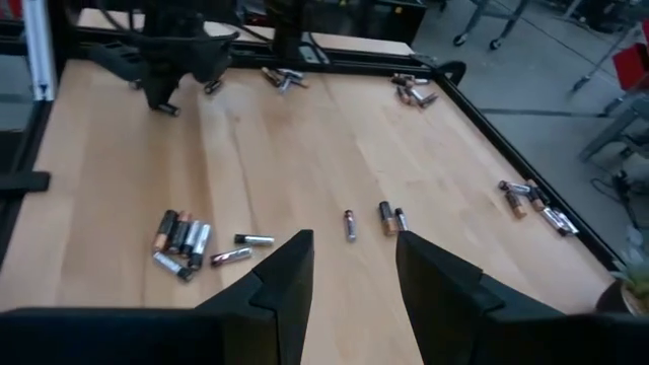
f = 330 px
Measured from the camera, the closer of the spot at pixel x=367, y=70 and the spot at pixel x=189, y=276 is the spot at pixel x=189, y=276.
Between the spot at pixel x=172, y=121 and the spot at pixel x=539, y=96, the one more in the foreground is the spot at pixel x=172, y=121.
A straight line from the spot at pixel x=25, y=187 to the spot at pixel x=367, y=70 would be sixty centimetres long.
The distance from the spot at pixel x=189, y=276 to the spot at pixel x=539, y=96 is three hundred sixty-six centimetres.
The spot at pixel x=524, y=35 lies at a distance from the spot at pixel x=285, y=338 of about five hundred forty-seven centimetres.
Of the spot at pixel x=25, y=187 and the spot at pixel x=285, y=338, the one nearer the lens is the spot at pixel x=285, y=338.
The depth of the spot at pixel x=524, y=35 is four hundred thirty-eight centimetres.
